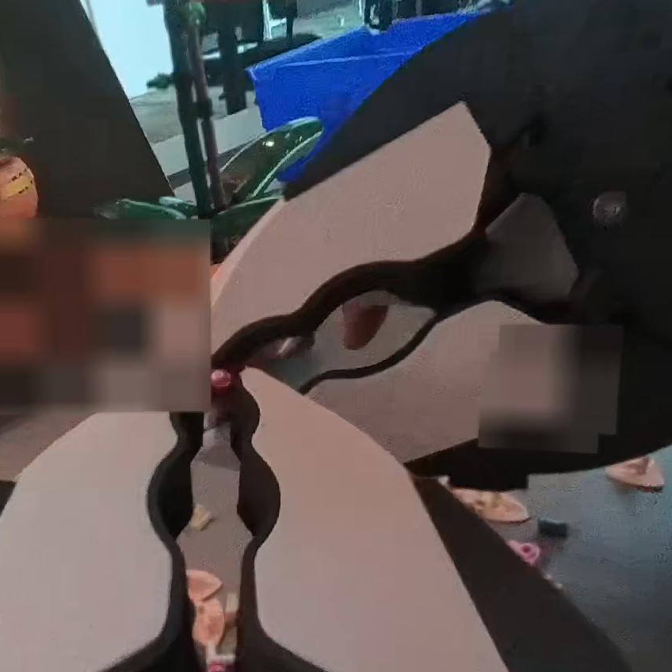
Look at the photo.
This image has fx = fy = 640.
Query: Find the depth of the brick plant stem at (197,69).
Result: Approx. 28.3 centimeters
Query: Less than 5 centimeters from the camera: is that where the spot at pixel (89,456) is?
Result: Nope
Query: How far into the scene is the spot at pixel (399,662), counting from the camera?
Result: Approx. 6.7 centimeters
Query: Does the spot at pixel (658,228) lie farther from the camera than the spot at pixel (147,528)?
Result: Yep
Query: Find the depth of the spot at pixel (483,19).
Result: Approx. 14.4 centimeters
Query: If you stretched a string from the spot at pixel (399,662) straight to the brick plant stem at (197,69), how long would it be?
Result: Approx. 27.0 centimeters
